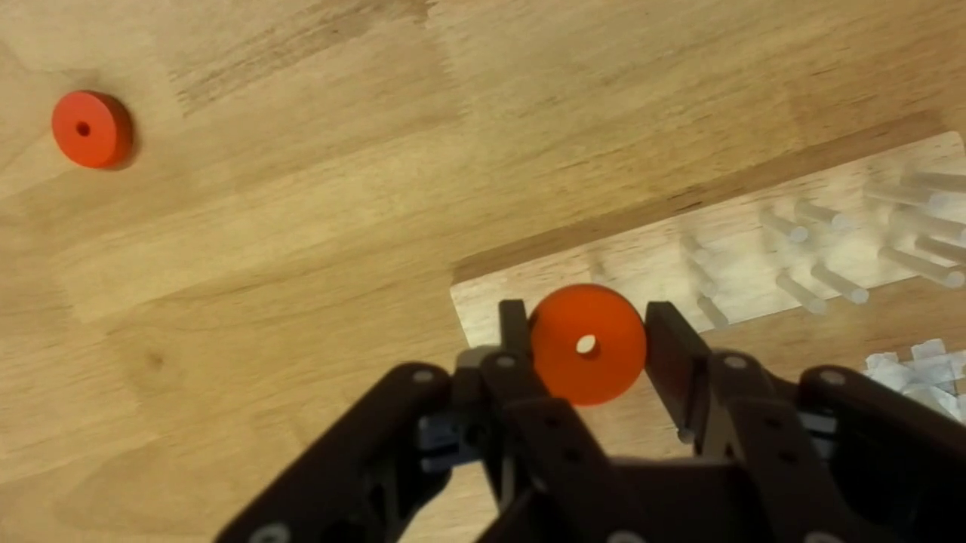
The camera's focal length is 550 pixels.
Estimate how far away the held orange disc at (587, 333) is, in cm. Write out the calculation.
Actual size ~ 3.6 cm
Endpoints: (584, 283), (593, 405)
Size in the image = sqrt((593 - 584)**2 + (405 - 283)**2) = 122 px
Distance = focal length * actual size / size in the image = 550 * 3.6 / 122 = 16.2 cm
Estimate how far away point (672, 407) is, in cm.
14.6
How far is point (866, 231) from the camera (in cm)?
22.8
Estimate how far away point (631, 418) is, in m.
0.27
